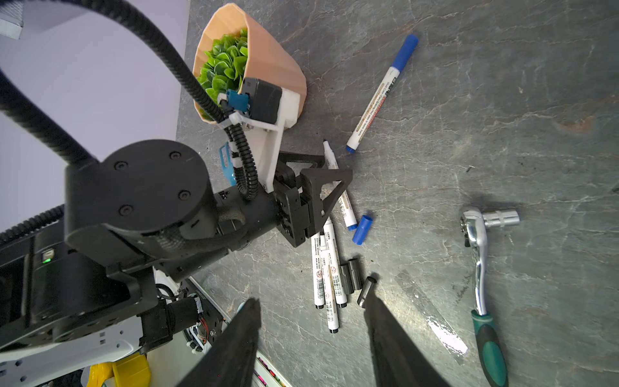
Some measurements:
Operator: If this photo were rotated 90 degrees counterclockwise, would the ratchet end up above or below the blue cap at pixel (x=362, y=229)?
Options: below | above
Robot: above
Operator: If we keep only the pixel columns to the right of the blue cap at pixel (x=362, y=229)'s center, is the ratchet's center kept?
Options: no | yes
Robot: yes
